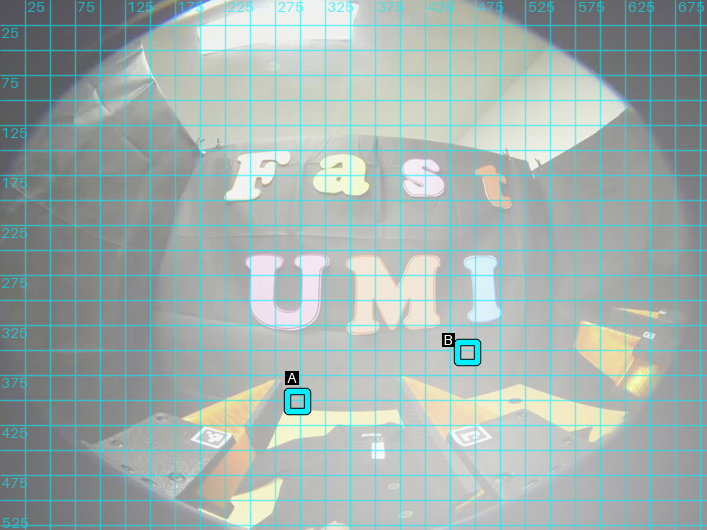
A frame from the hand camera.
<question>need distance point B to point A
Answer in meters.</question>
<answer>0.653 metres</answer>
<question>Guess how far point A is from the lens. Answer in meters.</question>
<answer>0.679 metres</answer>
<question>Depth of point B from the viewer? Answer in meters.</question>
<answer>0.738 metres</answer>
